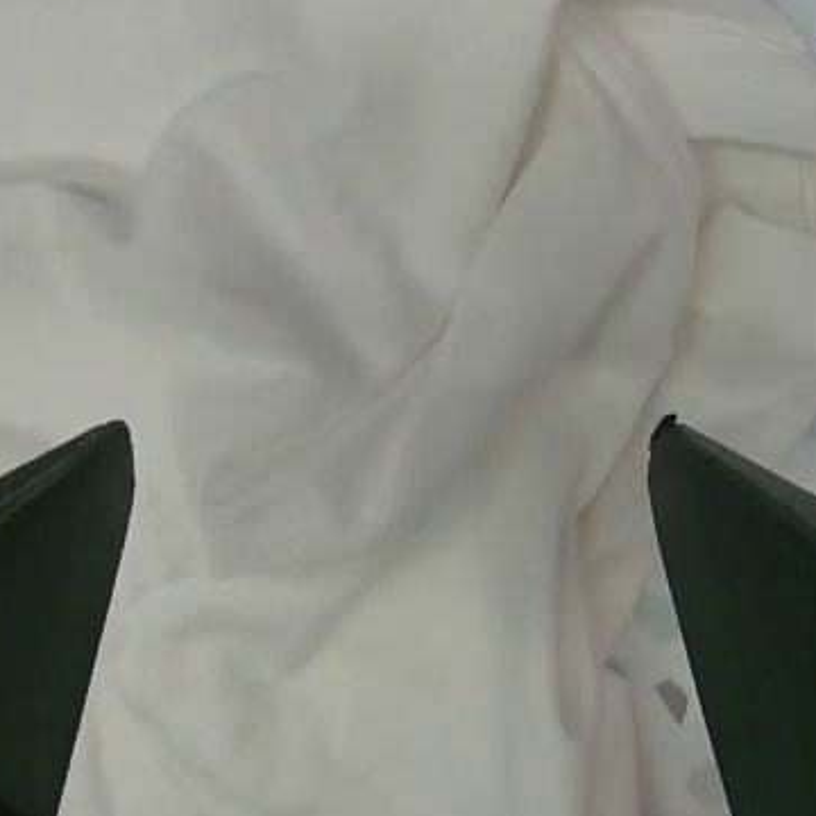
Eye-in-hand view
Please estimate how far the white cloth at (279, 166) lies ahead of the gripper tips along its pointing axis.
11.6cm
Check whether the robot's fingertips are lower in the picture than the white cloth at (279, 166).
yes
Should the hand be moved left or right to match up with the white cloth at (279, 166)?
left
